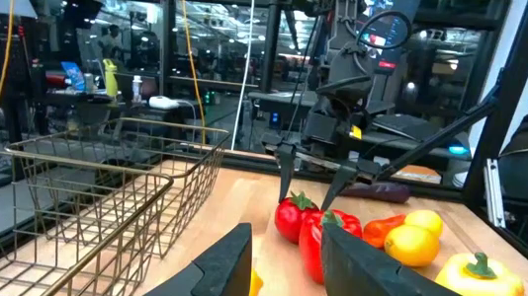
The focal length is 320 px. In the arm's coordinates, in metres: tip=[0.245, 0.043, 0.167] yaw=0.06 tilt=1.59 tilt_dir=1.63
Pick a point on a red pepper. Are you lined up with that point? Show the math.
Red pepper: at (310, 226)
Spot straight below the gripper: below the image
Offset right in the image ≈ 0.062 m
Offset up in the image ≈ 0.247 m
Image right, in the arm's axes = (cos(yaw), sin(yaw)) = (cos(0.06), sin(0.06)) = (0.998, 0.060)
Image up, in the arm's axes = (-sin(yaw), cos(yaw)) = (-0.060, 0.998)
Move = offset right · image right + offset up · image up = 0.062 · (0.998, 0.060) + 0.247 · (-0.060, 0.998) = (0.047, 0.250) m
Target = tip + move = (0.245, 0.043) + (0.047, 0.250) = (0.292, 0.293) m
Distance to move = √(0.047² + 0.250²) = 0.254 m
Lined up (within 0.02 m)? 0.254 ≥ 0.02, so no
